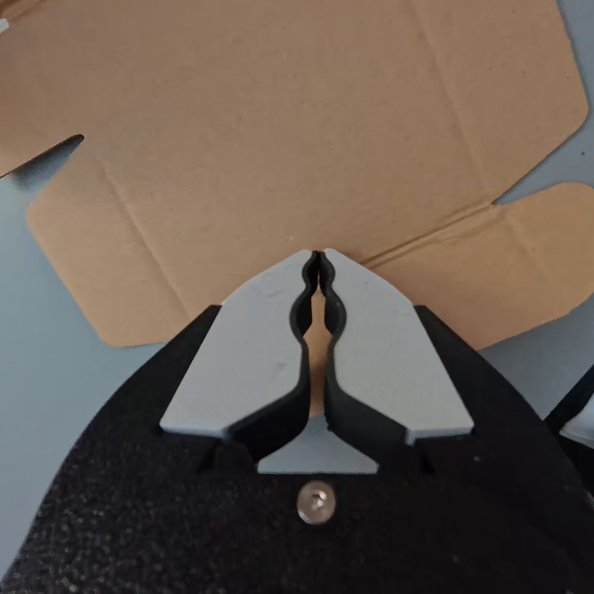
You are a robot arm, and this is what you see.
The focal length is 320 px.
What's the camera depth reading for the flat brown cardboard blank seen at (267, 95)?
0.133 meters.

Which object, the surface at (574, 270) or the surface at (398, 530), has more distance to the camera?
The surface at (574, 270).

How long would a straight line from the flat brown cardboard blank seen at (267, 95) to the surface at (145, 214) be?
0.077 meters.

